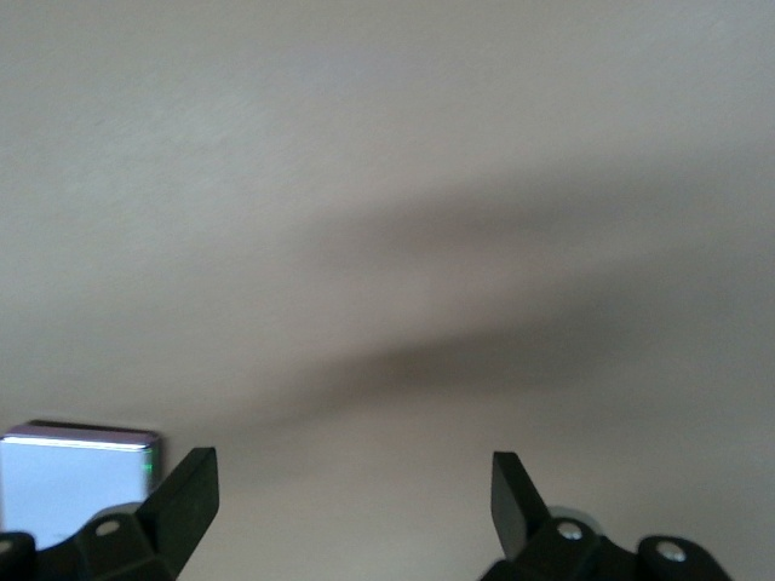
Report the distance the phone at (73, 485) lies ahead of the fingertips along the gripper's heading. 3.2 in or so.
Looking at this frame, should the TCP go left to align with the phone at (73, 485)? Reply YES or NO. YES
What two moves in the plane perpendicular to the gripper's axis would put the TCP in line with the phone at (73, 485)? Move 6.3 in to the left and 2.1 in down.
